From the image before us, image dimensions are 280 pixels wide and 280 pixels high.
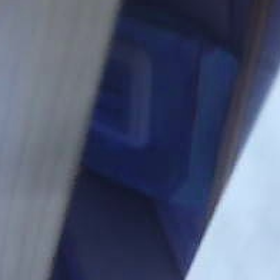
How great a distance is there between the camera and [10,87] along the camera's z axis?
0.367ft

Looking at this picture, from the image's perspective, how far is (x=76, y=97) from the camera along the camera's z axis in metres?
0.116

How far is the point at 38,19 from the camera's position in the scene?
10.3 cm

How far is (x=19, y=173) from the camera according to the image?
0.127 metres

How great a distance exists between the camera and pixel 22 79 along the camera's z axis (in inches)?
4.37

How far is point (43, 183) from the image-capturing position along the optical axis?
0.426 ft
